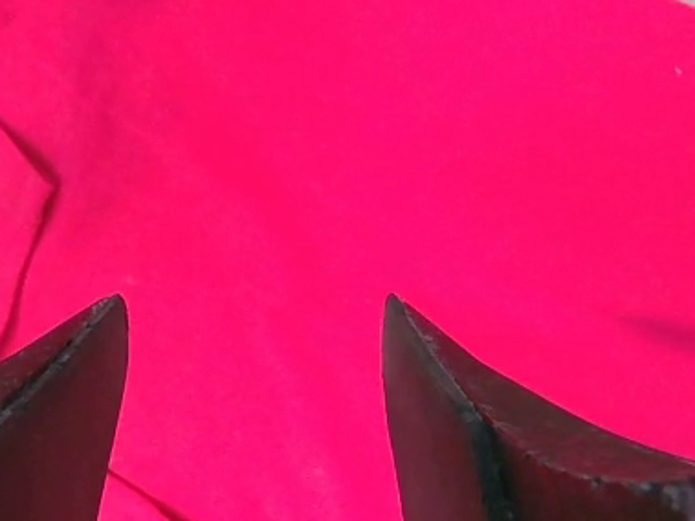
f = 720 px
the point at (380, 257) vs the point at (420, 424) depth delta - 137 mm
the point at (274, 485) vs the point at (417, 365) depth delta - 161 mm
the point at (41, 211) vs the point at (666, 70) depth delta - 71 mm
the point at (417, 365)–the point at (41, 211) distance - 219 mm
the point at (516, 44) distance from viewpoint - 219 mm
